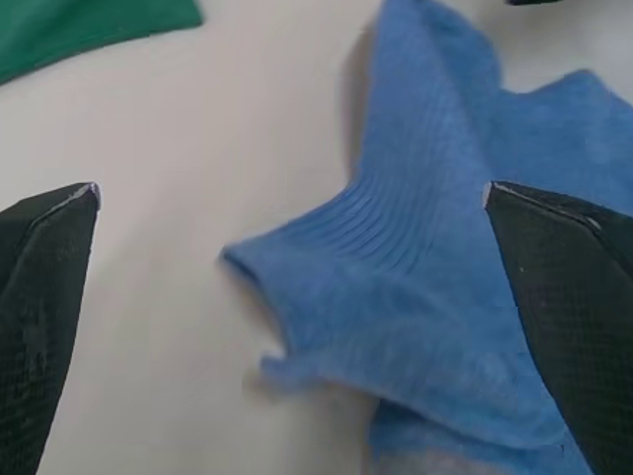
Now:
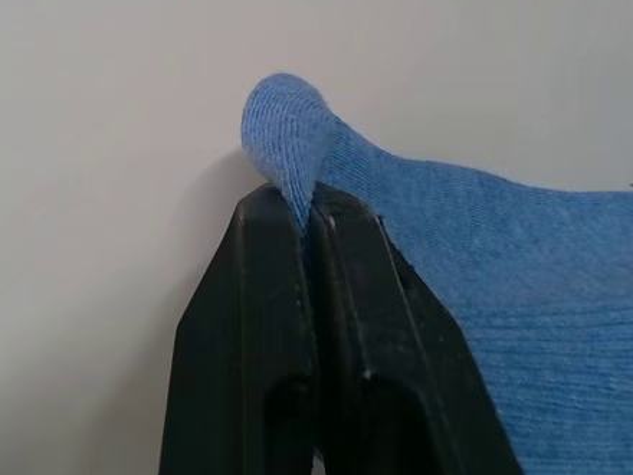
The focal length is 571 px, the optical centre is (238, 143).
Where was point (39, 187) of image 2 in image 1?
hidden
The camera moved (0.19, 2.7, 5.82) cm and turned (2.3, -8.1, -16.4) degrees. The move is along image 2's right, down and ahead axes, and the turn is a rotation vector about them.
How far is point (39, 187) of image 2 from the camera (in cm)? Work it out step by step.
Same point in image 1: hidden, so can't triangulate
Depth: about 12.8 cm
